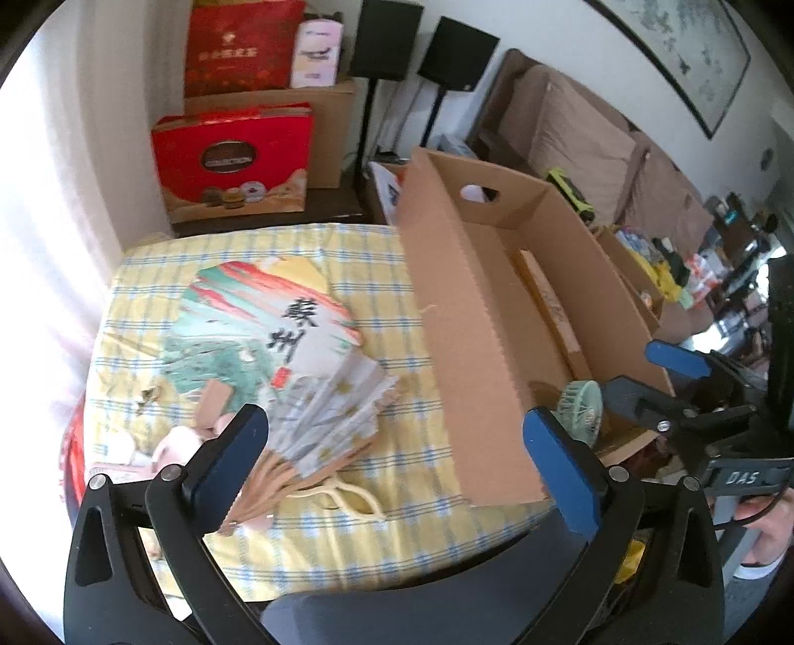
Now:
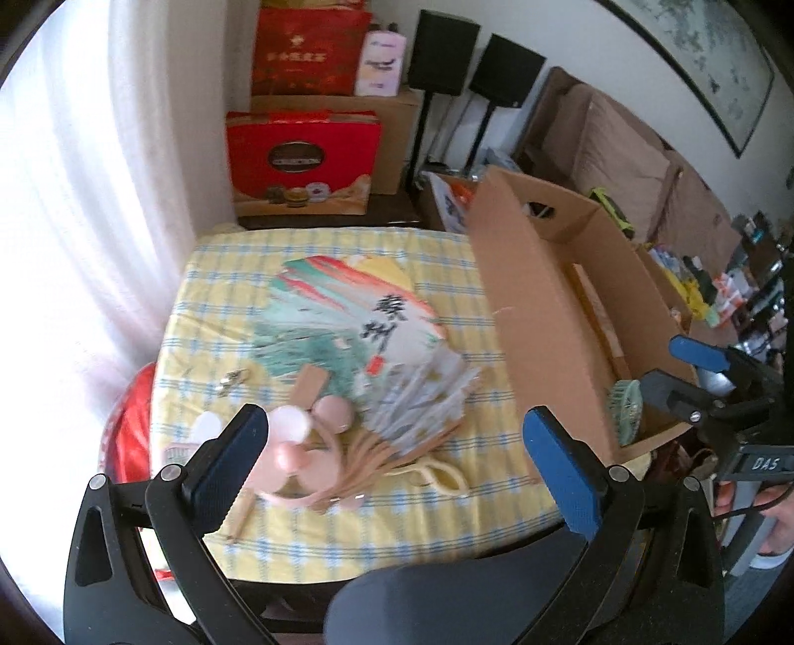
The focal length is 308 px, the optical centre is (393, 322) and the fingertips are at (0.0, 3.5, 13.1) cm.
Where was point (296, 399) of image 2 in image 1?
[200, 417]
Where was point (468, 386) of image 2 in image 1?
[381, 398]
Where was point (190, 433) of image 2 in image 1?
[113, 452]
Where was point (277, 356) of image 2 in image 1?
[183, 373]
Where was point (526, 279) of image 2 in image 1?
[453, 271]
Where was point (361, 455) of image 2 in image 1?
[262, 476]
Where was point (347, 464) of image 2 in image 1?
[249, 486]
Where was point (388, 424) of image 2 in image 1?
[290, 444]
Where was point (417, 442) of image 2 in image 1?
[321, 463]
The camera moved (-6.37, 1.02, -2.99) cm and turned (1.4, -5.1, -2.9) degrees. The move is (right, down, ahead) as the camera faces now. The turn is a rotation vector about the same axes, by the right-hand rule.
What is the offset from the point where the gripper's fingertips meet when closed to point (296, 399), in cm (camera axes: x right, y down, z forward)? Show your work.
In image 1: (200, 417)
Lens distortion: too large to triangulate
Depth ≈ 26.3 cm
Right of the camera ≈ -8.8 cm
Down from the camera ≈ 7.0 cm
From the fingertips = (right, down, depth) - fingertips = (-8.8, 7.0, 26.3) - (0.0, 3.5, 13.1) = (-8.8, 3.5, 13.2) cm
Between the fingers? no
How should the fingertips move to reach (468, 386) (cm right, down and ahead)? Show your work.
In image 1: (381, 398)
Lens distortion: small
With the camera's turn undone = (381, 398) rotated by (-1.4, 5.1, 2.9) degrees = (404, 406)
Shift in x = 404 - 468 = -64 px
Pixels from centre = 404 - 393 = 11 px
Depth = (focal length * move right - pixels from centre * move ahead) / shift = (308 * (-6.37) - 11 * (-2.99)) / (-64) = (-1961.96 - (-32.89)) / (-64) = -1929.07 / (-64) = 30.1 cm
Right of the camera ≈ 7.6 cm
Down from the camera ≈ 6.5 cm
From the fingertips = (right, down, depth) - fingertips = (7.6, 6.5, 30.1) - (0.0, 3.5, 13.1) = (7.6, 3.0, 17.0) cm
Between the fingers? no
